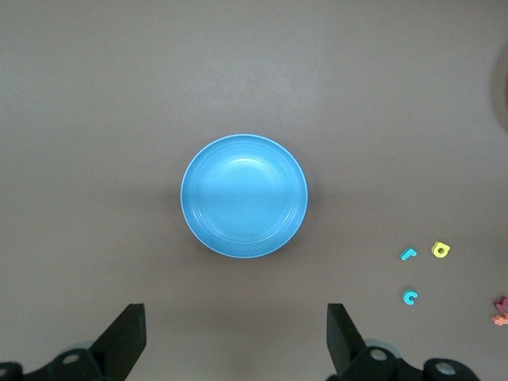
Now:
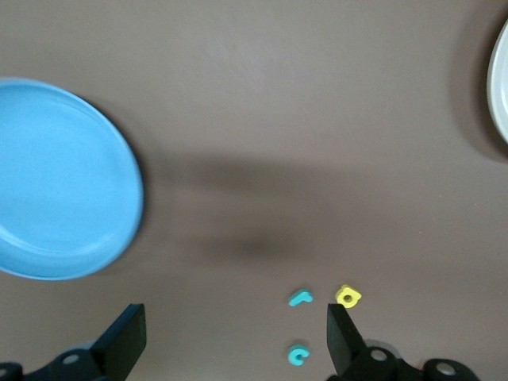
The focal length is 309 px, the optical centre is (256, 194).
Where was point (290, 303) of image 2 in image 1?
[402, 258]
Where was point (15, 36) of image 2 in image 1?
[225, 109]
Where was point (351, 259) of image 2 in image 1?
[440, 223]
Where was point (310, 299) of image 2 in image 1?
[415, 254]
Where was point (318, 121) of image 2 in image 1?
[409, 134]
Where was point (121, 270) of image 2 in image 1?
[287, 248]
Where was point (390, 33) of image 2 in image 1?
[449, 74]
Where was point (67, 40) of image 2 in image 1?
[254, 107]
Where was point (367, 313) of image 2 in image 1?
[456, 260]
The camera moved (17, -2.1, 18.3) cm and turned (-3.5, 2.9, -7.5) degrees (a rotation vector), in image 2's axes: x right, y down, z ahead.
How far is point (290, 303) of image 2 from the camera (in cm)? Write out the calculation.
Match in image 1: (402, 258)
Lens distortion: small
With the camera's turn undone = (402, 258) rotated by (3.5, -2.9, 7.5) degrees = (374, 254)
Shift in x = 374 - 290 = 84 px
Pixels from centre = 374 - 256 = 118 px
Depth = (focal length * move right - pixels from centre * move ahead) / shift = (309 * 17 - 118 * 18.3) / 84 = (5253 - 2159.4) / 84 = 3093.6 / 84 = 36.8 cm
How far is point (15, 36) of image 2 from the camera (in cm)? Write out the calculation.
Match in image 1: (225, 109)
Lens distortion: small
With the camera's turn undone = (225, 109) rotated by (3.5, -2.9, 7.5) degrees = (221, 83)
Shift in x = 221 - 15 = 206 px
Pixels from centre = 221 - 256 = -35 px
Depth = (focal length * move right - pixels from centre * move ahead) / shift = (309 * 17 - (-35) * 18.3) / 206 = (5253 - (-640.5)) / 206 = 5893.5 / 206 = 28.6 cm
